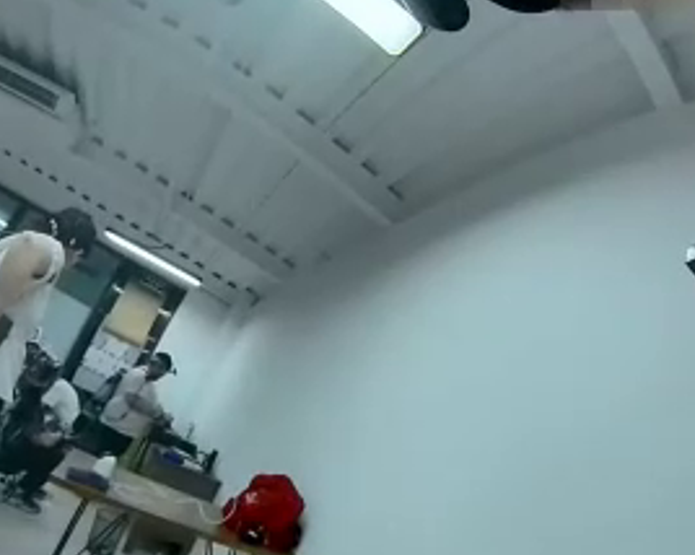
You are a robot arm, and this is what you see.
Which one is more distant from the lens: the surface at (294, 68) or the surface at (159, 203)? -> The surface at (159, 203)
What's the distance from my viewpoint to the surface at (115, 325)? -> 4.11 metres
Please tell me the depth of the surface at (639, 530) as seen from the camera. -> 0.56 metres
